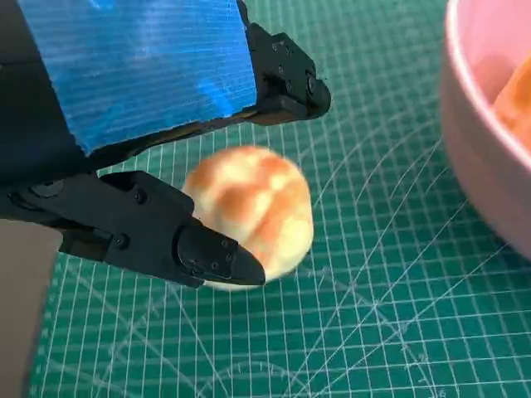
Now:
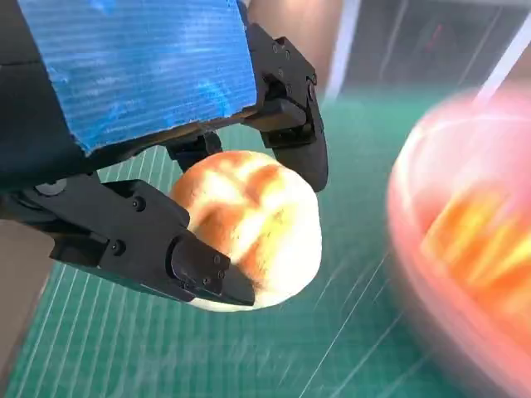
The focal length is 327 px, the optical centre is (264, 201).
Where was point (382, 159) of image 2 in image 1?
[437, 25]
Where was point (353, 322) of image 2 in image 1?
[405, 213]
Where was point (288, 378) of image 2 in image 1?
[332, 275]
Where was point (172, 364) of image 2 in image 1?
hidden
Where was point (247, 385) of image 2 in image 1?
[287, 284]
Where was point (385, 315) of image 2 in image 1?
[445, 202]
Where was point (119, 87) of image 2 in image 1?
on the gripper
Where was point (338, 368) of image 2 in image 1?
[389, 262]
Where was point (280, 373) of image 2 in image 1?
[323, 271]
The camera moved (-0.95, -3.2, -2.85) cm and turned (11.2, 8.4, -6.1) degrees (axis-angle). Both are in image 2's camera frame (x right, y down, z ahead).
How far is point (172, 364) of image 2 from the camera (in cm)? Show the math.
In image 1: hidden, so can't triangulate
Depth by eye ≈ 20.6 cm
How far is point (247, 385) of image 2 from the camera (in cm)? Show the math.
In image 1: (287, 284)
Lens distortion: small
Without the rotation = (287, 284) rotated by (-11.2, -8.4, 6.1) degrees = (226, 356)
Disparity in y = 356 - 385 = -29 px
Pixels from centre = 356 - 201 = 155 px
Depth = (focal length × move down - pixels from centre × move ahead) / disparity = (327 × (-3.2) - 155 × (-2.85)) / (-29) = (-1046.4 - (-441.75)) / (-29) = -604.65 / (-29) = 20.8 cm
